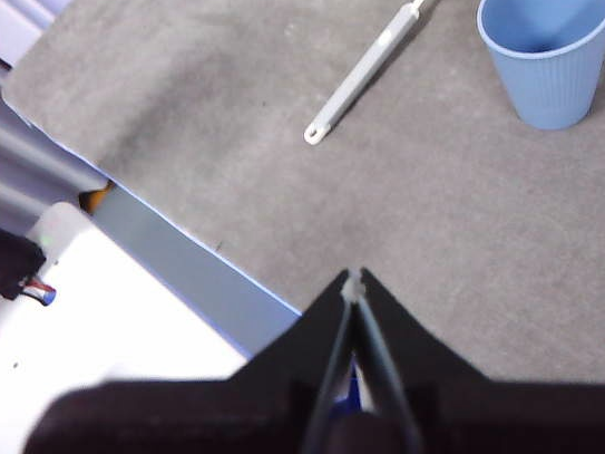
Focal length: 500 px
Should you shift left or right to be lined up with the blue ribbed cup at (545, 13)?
Hmm, right.
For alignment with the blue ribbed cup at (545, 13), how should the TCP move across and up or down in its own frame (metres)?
The gripper should go 0.134 metres to the right and 0.056 metres up.
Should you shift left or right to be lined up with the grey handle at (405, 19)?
Hmm, right.
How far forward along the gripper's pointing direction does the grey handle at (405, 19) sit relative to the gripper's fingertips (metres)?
I'd say 0.382 metres.
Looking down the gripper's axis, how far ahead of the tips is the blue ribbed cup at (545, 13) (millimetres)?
It's 258 millimetres.
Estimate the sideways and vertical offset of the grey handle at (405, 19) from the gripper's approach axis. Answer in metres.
Aligning the claw with the grey handle at (405, 19) in the gripper's own frame takes 0.048 metres to the right and 0.046 metres up.
